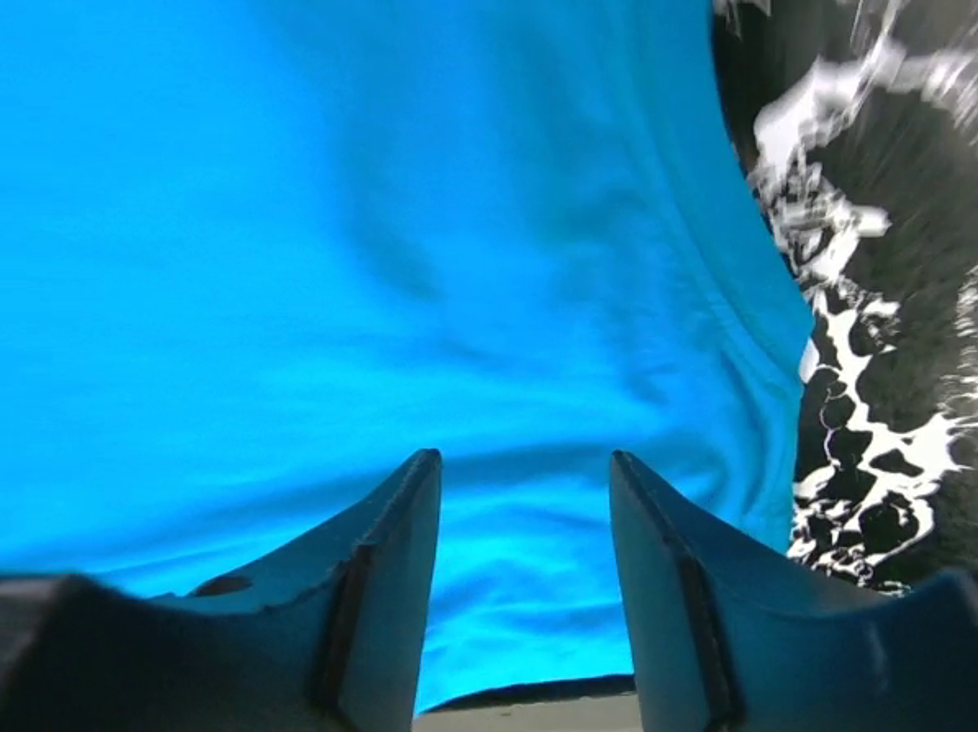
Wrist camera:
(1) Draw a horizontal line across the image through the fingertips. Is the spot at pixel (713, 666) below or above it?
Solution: The spot at pixel (713, 666) appears below the fingertips in the image.
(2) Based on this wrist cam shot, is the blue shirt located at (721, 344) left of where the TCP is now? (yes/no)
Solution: no
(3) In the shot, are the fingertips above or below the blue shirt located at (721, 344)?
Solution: In the shot, the fingertips are below the blue shirt located at (721, 344).
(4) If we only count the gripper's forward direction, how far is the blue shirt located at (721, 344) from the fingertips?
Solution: I'd say 41 mm.
